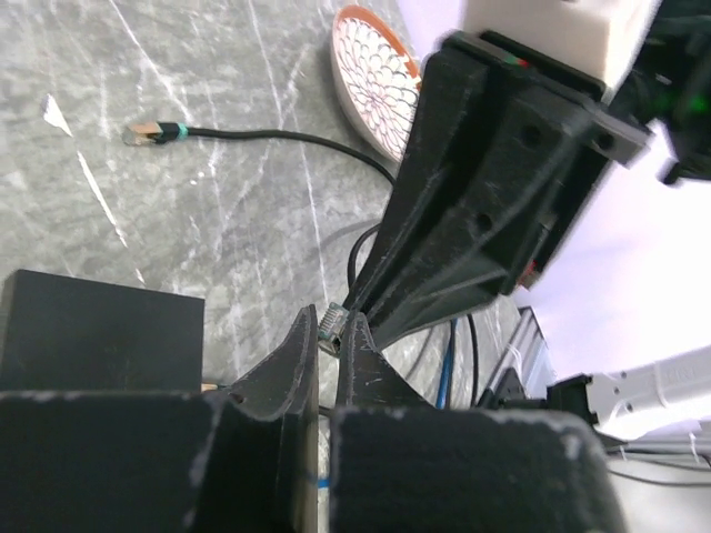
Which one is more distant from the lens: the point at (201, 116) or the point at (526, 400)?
point at (526, 400)
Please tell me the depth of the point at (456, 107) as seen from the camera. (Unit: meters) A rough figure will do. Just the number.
0.15
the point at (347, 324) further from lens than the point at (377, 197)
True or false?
false
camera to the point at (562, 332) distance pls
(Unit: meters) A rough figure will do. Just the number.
0.81
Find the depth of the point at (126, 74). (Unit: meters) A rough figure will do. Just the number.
0.30
